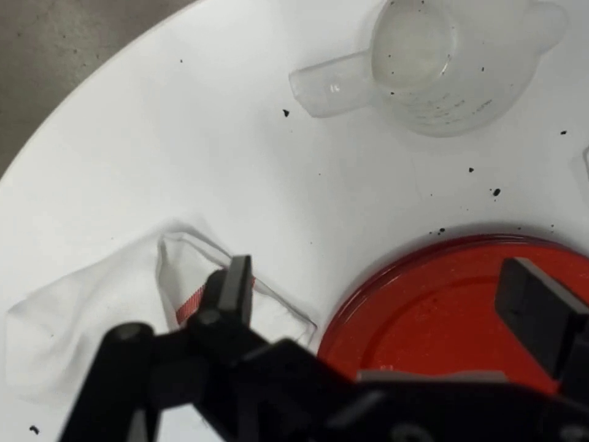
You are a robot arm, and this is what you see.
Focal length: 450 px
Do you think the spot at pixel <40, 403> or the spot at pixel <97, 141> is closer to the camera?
the spot at pixel <97, 141>
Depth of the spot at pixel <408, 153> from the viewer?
32 cm
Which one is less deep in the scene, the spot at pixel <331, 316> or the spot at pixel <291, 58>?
the spot at pixel <291, 58>
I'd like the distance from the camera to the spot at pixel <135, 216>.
34 cm
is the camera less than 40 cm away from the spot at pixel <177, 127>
yes
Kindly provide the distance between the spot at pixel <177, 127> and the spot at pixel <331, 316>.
19 cm
